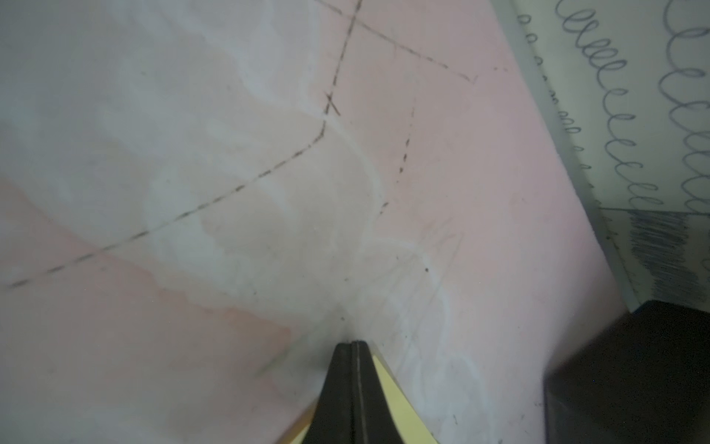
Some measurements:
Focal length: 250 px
**Question:** distance from pixel column 201, row 91 to pixel column 230, row 343?
A: 75.3 cm B: 15.7 cm C: 34.3 cm D: 7.1 cm
**Answer:** D: 7.1 cm

**Question:** between pixel column 266, row 225 and pixel column 414, row 318 which is further from camera
A: pixel column 266, row 225 B: pixel column 414, row 318
**Answer:** B: pixel column 414, row 318

**Question:** need distance pixel column 414, row 318 to pixel column 266, row 225
A: 4.1 cm B: 7.2 cm
**Answer:** B: 7.2 cm

**Question:** What distance is pixel column 354, row 303 from the camera at?
A: 6.3 cm B: 9.6 cm C: 14.5 cm D: 4.2 cm
**Answer:** B: 9.6 cm

**Question:** How far is pixel column 201, row 91 from me, looking through this camera?
A: 12.2 cm B: 7.0 cm C: 4.0 cm
**Answer:** B: 7.0 cm

